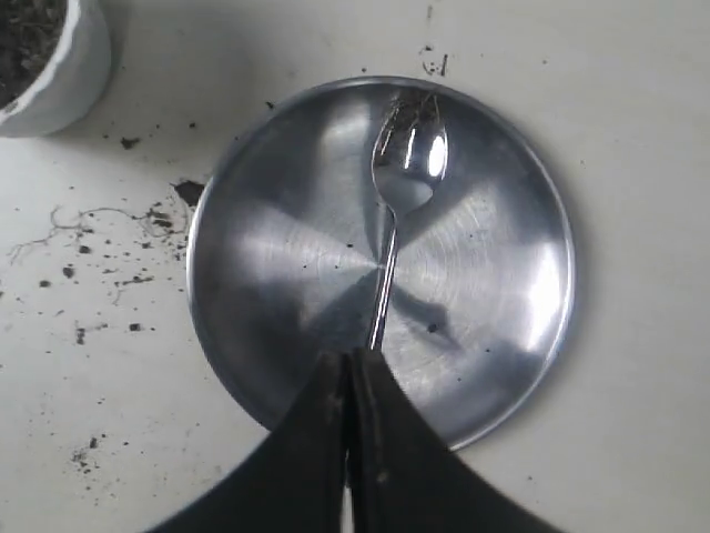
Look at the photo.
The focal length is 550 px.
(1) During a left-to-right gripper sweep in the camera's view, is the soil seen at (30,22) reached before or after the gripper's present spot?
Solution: before
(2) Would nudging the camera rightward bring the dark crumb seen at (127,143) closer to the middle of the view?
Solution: no
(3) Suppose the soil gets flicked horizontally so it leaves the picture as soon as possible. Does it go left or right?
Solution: left
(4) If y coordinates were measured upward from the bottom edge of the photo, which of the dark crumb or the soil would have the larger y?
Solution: the soil
